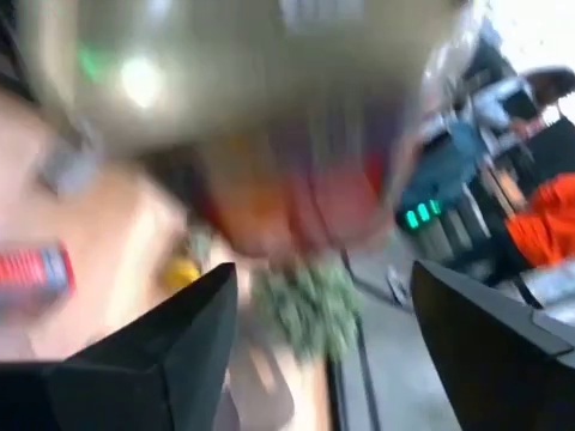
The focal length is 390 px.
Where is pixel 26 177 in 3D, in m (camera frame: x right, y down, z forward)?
(-0.287, -0.041, 0.425)

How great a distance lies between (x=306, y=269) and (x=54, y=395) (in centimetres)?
47.5

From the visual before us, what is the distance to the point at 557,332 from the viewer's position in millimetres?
66

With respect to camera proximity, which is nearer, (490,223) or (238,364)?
(238,364)

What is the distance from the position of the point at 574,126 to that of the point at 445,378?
3.352 meters

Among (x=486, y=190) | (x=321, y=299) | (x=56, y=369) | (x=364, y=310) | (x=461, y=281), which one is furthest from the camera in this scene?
(x=486, y=190)

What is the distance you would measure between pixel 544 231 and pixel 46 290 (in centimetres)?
254.2

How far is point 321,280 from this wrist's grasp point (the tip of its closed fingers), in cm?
40.2

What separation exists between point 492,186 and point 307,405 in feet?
8.807

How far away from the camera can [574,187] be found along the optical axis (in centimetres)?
218.7

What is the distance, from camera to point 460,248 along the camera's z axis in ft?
9.053

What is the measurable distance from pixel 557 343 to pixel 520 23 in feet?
14.200

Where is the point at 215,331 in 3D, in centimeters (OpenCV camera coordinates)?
(-1.5, 2.4, 8.0)

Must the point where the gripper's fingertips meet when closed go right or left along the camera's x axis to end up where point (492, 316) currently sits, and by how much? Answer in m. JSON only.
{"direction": "right", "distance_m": 0.027}

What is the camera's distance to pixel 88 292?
0.407 metres

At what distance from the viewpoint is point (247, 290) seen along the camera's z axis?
0.548 metres

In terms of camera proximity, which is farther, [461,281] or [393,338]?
[393,338]

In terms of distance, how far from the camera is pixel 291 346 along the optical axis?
1.608 ft

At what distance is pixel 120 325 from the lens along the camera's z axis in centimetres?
41.3

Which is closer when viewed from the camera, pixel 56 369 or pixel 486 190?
pixel 56 369

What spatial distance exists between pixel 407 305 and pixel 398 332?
13.62 inches

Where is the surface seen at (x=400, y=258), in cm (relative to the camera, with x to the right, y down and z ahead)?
(93.9, 35.3, 322.1)

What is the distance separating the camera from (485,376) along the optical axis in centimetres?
7.4

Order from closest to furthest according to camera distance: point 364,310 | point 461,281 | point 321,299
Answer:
1. point 461,281
2. point 321,299
3. point 364,310

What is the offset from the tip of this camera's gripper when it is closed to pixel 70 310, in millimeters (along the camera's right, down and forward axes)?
(-228, 77, 276)

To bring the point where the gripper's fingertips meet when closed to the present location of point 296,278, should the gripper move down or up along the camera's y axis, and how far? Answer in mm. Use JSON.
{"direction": "down", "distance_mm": 62}

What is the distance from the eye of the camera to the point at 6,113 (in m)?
0.451
